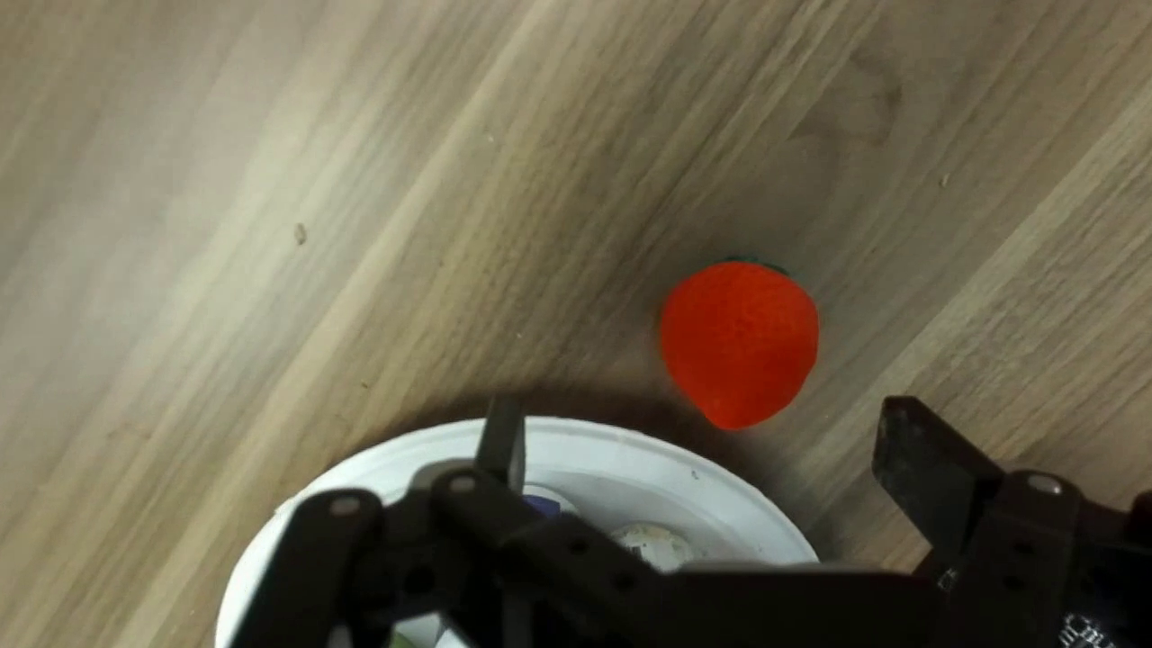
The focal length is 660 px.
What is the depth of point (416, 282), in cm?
20.2
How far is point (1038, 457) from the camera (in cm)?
23.3
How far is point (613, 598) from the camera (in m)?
0.082
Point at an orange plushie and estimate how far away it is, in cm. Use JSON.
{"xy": [741, 345], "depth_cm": 17.2}
